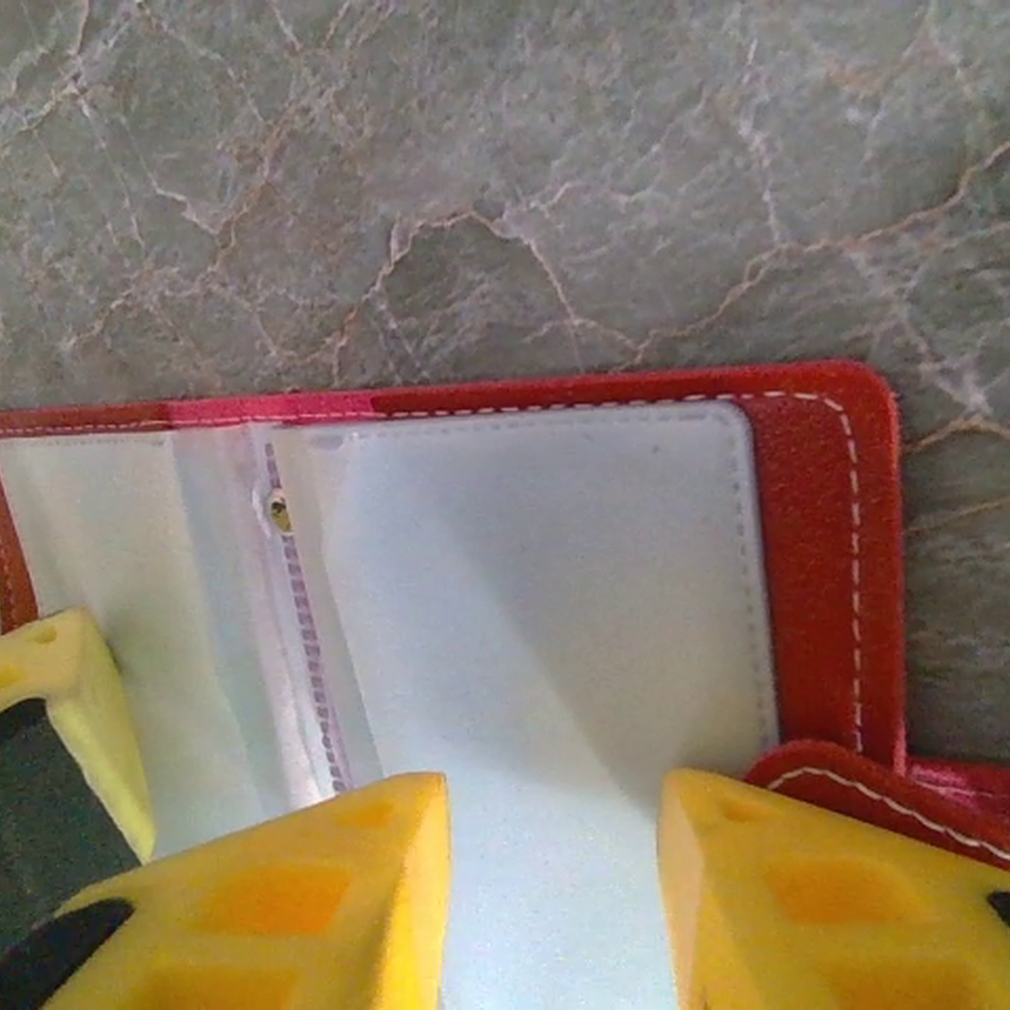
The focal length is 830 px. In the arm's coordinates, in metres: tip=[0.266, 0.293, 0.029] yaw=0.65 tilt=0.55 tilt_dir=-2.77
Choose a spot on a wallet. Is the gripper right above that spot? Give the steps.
Wallet: pixel (539, 590)
Spot straight below the gripper: (586, 772)
Offset right in the image: about -0.006 m
Offset up in the image: about 0.023 m
Image right, in the arm's axes = (cos(yaw), sin(yaw)) = (cos(0.65), sin(0.65)) = (0.796, 0.605)
Image up, in the arm's axes = (-sin(yaw), cos(yaw)) = (-0.605, 0.796)
Move = offset right * image right + offset up * image up = -0.006 * (0.796, 0.605) + 0.023 * (-0.605, 0.796) = (-0.019, 0.015) m
Target = tip + move = (0.266, 0.293) + (-0.019, 0.015) = (0.247, 0.308) m
Distance to move = sqrt((-0.019)^2 + 0.015^2) = 0.024 m
Lined up (within 0.02 m)? 0.024 >= 0.02, so no
